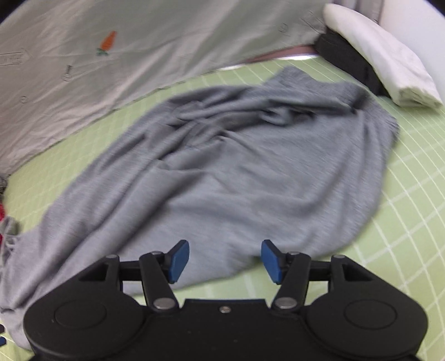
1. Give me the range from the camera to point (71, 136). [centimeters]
Looks like 43.2 cm.
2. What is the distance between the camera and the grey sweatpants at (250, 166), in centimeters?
It's about 23.9 cm away.
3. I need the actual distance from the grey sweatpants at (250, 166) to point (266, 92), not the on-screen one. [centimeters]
approx 13.7 cm
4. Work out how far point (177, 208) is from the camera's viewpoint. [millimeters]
Looks like 208 mm.
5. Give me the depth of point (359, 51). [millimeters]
Point (359, 51) sits about 316 mm away.
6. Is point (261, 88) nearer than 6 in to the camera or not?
No.
